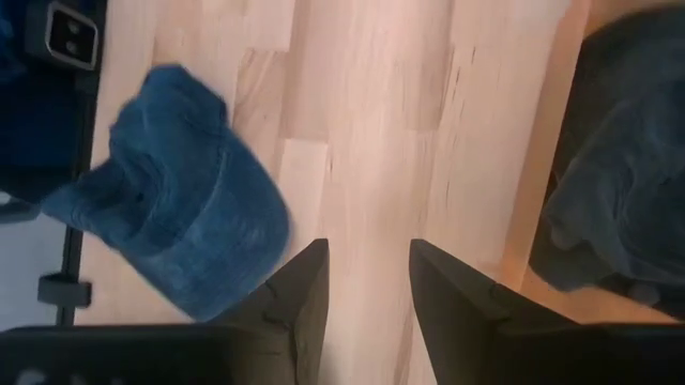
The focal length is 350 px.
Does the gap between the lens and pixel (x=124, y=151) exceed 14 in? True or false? false
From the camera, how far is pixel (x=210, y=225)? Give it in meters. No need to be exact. 0.28 m
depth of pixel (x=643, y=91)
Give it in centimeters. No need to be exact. 19 cm
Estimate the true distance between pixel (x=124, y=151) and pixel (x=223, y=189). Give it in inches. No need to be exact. 4 in
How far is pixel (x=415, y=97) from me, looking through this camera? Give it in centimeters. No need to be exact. 29 cm
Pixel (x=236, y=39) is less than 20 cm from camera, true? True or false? false
